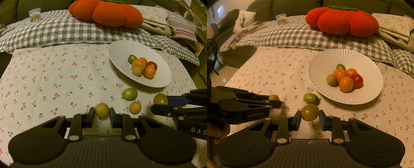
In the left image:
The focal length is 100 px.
Input: Estimate depth: the olive-green tomato-like fruit seen at (160, 99). [mm]
Output: Roughly 144 mm
Input: Estimate depth: the pale yellow-brown round fruit seen at (102, 110). [mm]
Output: Roughly 146 mm
Input: Estimate depth: the cherry-print tablecloth seen at (51, 77). [mm]
Output: Roughly 224 mm
Input: Estimate depth: point (149, 13). [mm]
Output: Roughly 459 mm
Input: Estimate depth: the green fruit seen at (129, 94). [mm]
Output: Roughly 205 mm
